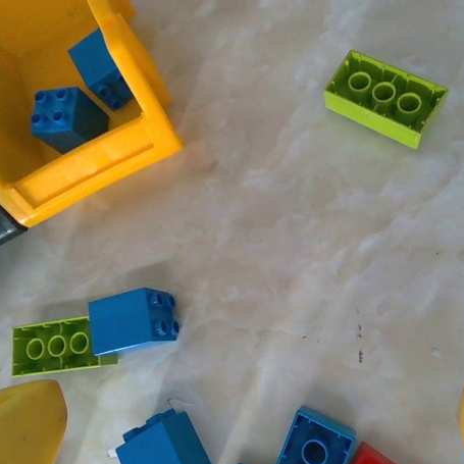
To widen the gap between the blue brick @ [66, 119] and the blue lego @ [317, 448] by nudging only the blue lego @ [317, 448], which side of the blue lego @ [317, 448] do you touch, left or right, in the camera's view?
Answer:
left
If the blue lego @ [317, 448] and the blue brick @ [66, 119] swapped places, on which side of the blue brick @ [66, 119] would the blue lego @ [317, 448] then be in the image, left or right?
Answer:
left
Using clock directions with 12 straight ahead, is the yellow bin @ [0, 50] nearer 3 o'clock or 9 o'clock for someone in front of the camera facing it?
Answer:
3 o'clock
